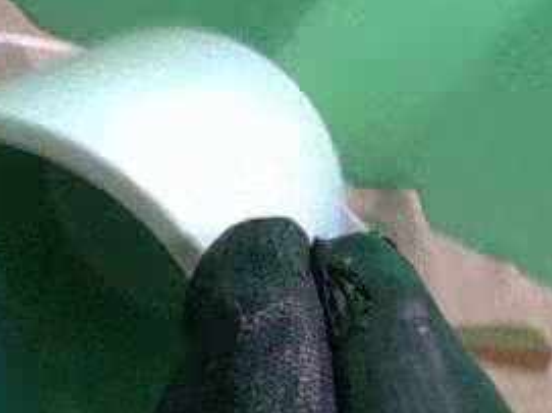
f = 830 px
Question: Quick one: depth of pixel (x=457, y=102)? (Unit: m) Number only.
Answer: 0.386

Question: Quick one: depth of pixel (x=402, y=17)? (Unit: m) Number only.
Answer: 0.352

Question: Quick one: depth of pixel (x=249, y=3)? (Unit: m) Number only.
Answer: 0.335

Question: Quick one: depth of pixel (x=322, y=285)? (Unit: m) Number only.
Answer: 0.082

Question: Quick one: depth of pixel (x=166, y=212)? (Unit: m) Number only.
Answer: 0.102

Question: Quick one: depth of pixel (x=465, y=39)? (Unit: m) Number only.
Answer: 0.363

